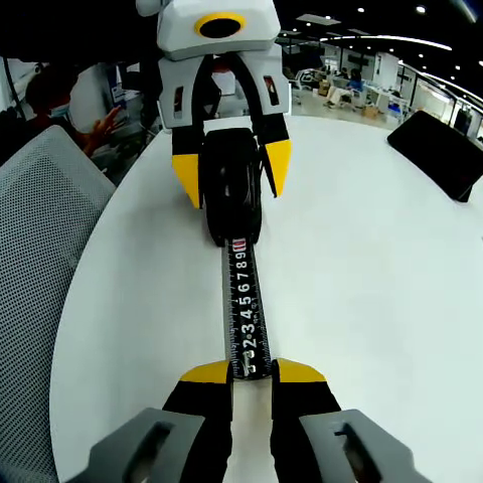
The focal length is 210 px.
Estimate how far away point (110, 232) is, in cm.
21.2
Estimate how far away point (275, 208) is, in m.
0.211
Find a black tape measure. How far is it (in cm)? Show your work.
Pixel: (247, 327)
Opposite edges: (229, 311), (261, 306)
Apparent span = √((261 - 229)² + (311 - 306)²) = 32 px
Actual span ≈ 2.1 cm
Distance = focal length × actual span / apparent span = 210 × 2.1 / 32 = 13.8 cm
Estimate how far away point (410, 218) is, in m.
0.205
